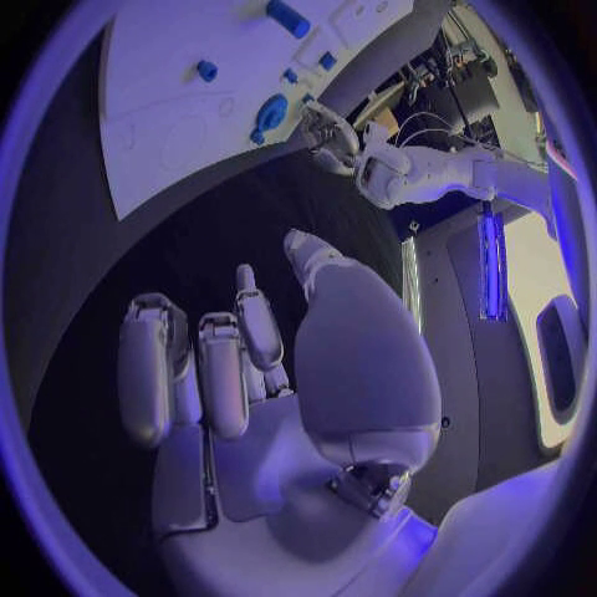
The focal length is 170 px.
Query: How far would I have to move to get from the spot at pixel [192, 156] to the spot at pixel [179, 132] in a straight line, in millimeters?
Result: 50 millimeters
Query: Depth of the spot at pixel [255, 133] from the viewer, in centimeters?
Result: 23.2 centimeters
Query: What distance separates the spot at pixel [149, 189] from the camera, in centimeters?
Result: 14.8 centimeters
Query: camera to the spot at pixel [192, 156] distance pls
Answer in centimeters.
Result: 17.0 centimeters
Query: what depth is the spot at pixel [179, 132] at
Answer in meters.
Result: 0.122 meters
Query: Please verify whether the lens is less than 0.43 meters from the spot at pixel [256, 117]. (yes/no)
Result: yes
